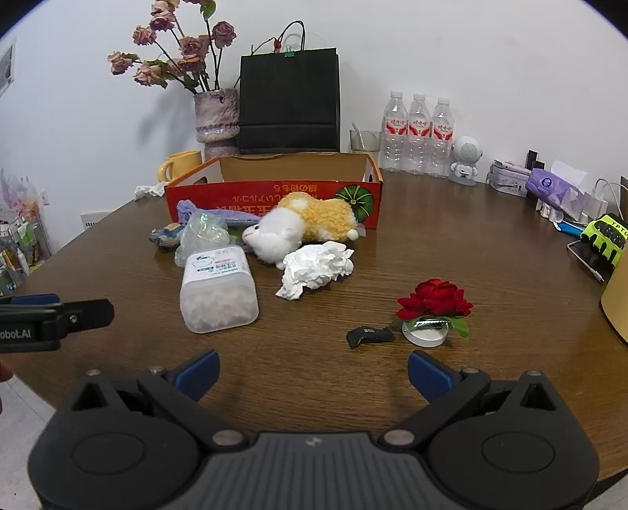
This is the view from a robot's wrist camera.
<question>Can you see the red rose ornament? Write 1 for yes and 0 for no.</question>
<answer>1</answer>
<question>Measure the straight-line distance from point x=147, y=126 to point x=370, y=39. (in inches)</question>
<answer>31.0in.</answer>
<question>What is the distance between the camera and the plush sheep? (in inches)</question>
<answer>13.1in.</answer>
<question>Please tell me the depth of the crumpled plastic bag at pixel x=202, y=235 as seen from the camera. (in inches)</question>
<answer>11.3in.</answer>
